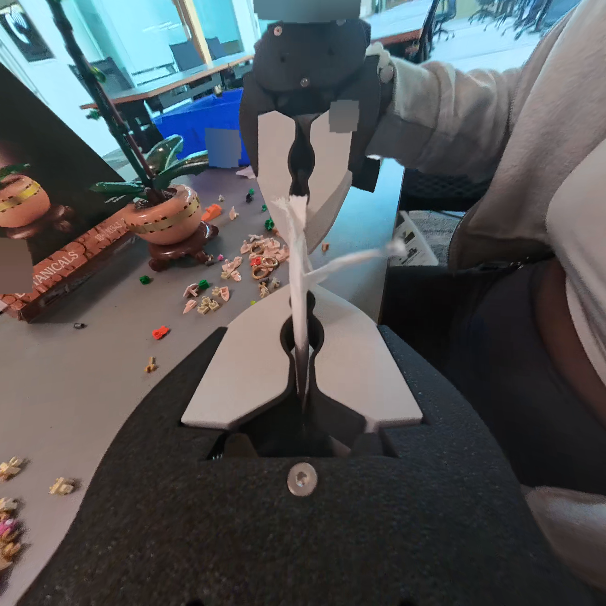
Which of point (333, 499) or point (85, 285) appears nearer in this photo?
point (333, 499)

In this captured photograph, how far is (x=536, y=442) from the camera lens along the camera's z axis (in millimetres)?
204

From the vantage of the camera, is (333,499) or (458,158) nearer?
(333,499)

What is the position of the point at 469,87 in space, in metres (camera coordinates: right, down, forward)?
(0.155, -0.200, 0.236)

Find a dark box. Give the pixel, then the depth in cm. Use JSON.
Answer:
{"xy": [49, 183], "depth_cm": 27.8}

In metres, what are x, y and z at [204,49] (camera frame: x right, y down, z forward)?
(-1.393, -3.586, 3.591)

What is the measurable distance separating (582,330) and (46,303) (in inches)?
19.63

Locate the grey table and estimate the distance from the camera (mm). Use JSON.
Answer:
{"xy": [98, 344], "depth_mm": 246}

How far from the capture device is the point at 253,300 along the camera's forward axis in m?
0.240

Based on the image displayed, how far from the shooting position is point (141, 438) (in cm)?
6.1

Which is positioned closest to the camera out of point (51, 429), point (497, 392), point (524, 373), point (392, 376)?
point (392, 376)

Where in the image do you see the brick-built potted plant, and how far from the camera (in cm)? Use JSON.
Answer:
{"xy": [167, 213], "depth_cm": 26.0}

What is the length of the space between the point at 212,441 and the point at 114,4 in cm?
643.4

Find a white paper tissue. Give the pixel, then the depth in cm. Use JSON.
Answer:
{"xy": [296, 249], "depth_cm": 10.9}

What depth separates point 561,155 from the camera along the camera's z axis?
0.220 m

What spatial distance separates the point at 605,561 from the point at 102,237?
474 mm

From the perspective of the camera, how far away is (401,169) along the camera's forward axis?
0.382 meters

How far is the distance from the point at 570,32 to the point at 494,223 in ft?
0.517

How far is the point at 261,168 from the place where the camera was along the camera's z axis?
164 millimetres

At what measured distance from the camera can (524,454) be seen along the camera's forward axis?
213 millimetres

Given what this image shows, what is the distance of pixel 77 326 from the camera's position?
0.869 ft
